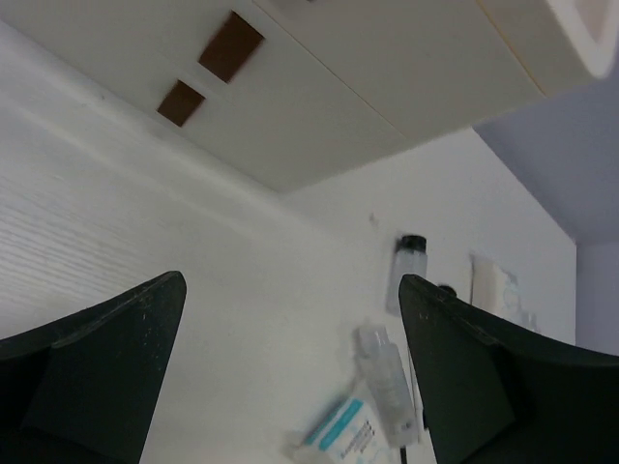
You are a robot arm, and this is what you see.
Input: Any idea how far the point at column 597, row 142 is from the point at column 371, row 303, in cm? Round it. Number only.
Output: 49
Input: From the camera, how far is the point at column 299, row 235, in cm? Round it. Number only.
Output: 37
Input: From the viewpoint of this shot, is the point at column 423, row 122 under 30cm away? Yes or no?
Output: yes
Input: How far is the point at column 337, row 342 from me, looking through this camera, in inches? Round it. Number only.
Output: 15
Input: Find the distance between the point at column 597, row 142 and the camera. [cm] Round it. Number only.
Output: 60
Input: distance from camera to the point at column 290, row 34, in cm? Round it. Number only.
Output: 19
